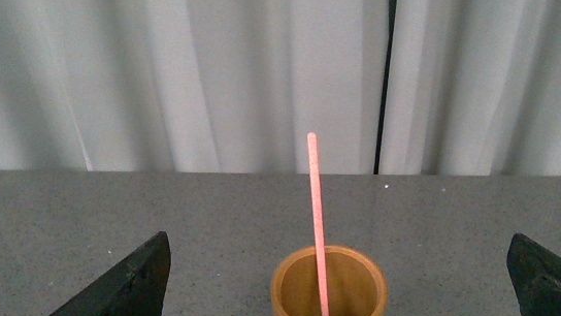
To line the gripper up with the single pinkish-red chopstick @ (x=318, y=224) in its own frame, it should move 0.3 inches right and 5.1 inches down.
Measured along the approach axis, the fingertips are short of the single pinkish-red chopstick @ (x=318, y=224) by 6.4 inches.
